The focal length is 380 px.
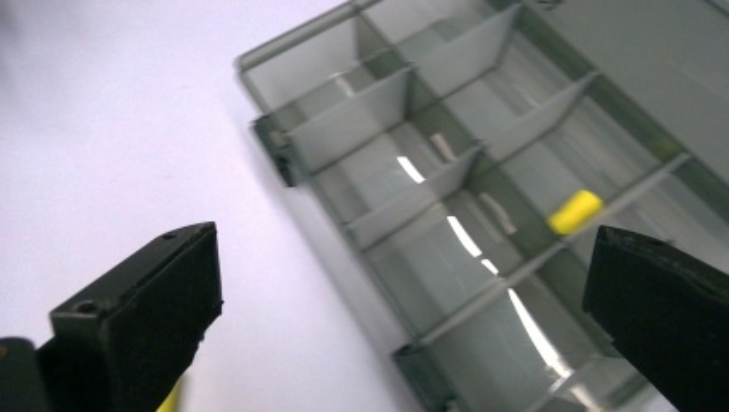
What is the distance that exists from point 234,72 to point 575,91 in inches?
7.15

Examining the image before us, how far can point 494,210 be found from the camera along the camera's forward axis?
171 mm

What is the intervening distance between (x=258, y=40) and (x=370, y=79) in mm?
78

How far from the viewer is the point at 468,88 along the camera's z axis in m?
0.208

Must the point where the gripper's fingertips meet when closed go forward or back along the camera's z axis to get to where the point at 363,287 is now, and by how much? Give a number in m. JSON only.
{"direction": "forward", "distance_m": 0.060}

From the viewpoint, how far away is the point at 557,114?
17.6cm

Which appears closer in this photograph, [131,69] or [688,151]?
[688,151]

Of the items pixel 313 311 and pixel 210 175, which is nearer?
pixel 313 311

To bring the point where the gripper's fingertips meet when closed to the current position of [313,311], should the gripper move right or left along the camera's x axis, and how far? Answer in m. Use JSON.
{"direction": "left", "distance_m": 0.032}

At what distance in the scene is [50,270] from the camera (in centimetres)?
18.6

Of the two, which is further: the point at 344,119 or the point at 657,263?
the point at 344,119

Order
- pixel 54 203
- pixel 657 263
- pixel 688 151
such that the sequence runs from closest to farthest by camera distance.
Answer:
pixel 657 263 < pixel 688 151 < pixel 54 203

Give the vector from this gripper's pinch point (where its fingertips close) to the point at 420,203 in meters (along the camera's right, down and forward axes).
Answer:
(0.016, -0.008, 0.055)

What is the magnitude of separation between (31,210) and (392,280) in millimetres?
196

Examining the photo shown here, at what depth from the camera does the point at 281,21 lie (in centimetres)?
23.4

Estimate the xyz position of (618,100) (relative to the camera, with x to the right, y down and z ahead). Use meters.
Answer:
(0.109, -0.045, 0.159)

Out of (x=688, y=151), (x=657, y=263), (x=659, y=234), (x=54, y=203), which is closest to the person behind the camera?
(x=657, y=263)

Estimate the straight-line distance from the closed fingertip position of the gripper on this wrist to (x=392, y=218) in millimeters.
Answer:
51

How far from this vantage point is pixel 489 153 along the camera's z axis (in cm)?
15.0

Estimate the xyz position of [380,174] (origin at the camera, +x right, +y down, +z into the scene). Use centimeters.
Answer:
(0.9, -1.6, 19.2)

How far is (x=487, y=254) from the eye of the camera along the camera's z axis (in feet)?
0.571

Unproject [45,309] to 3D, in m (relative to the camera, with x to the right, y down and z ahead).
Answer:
(-0.154, 0.050, 0.179)

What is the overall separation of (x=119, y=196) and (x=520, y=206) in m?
0.199

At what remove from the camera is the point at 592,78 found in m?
0.158

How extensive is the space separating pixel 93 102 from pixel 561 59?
259 mm

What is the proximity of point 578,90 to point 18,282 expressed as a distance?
0.920 feet

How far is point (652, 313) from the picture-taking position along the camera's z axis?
0.229ft
